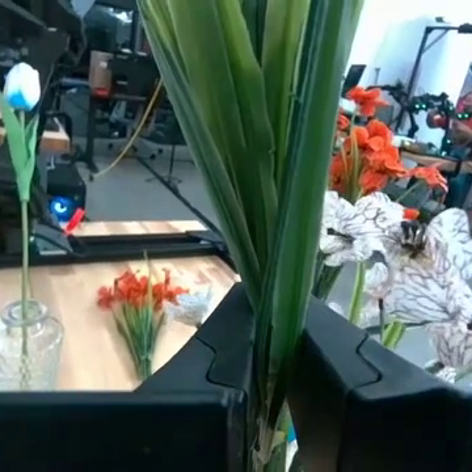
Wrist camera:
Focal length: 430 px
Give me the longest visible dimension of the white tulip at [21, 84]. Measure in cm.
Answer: 4.7
